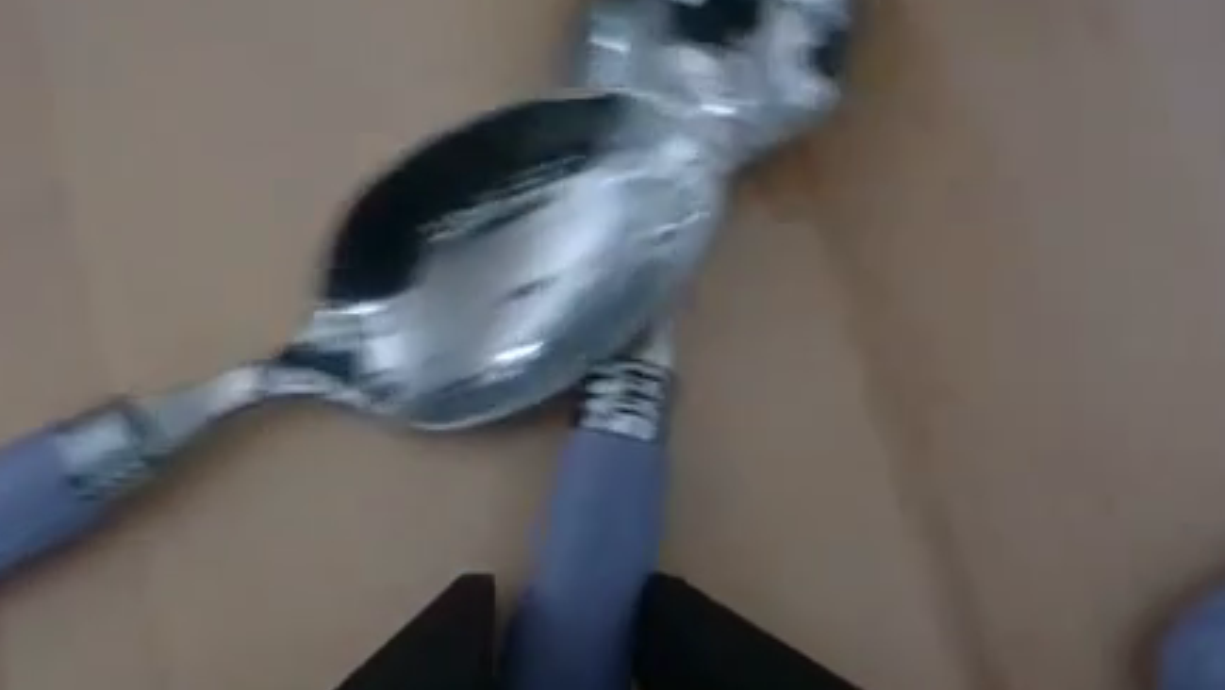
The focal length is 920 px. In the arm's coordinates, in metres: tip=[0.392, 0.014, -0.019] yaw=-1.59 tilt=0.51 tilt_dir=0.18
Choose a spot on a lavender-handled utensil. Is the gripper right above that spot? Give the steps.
Lavender-handled utensil: pixel (567, 663)
Where the gripper would land: (585, 629)
Gap right in the image ≈ -0.001 m
Gap up in the image ≈ -0.003 m
Image right, in the arm's axes = (cos(yaw), sin(yaw)) = (cos(-1.59), sin(-1.59)) = (-0.019, -1.000)
Image up, in the arm's axes = (-sin(yaw), cos(yaw)) = (1.000, -0.019)
Move = gap right · image right + gap up · image up = -0.001 · (-0.019, -1.000) + (-0.003) · (1.000, -0.019) = (-0.003, 0.001) m
Goal = tip + move = (0.392, 0.014) + (-0.003, 0.001) = (0.389, 0.015) m
Distance to move = √((-0.003)² + 0.001²) = 0.003 m
Lined up (within 0.02 m)? 0.003 < 0.02, so yes
